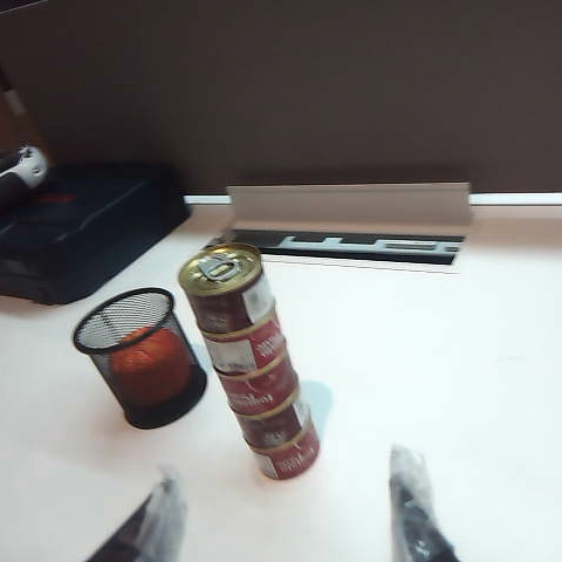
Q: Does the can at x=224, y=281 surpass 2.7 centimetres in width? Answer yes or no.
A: Yes
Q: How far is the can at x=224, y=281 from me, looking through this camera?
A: Looks like 32.8 centimetres.
